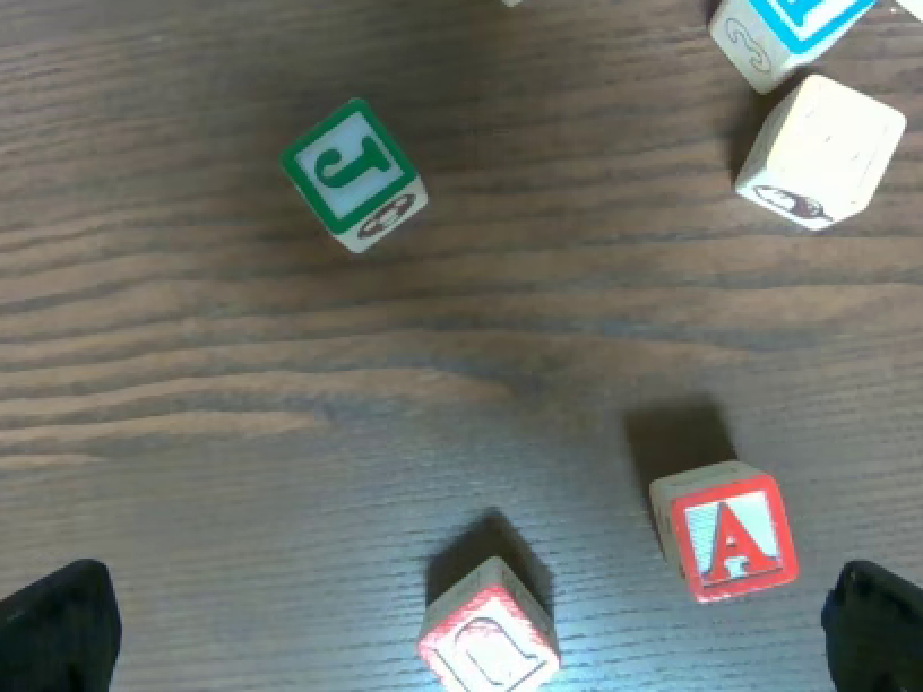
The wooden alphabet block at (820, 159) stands 3.1cm high.
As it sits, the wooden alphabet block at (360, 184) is 3.1cm tall.
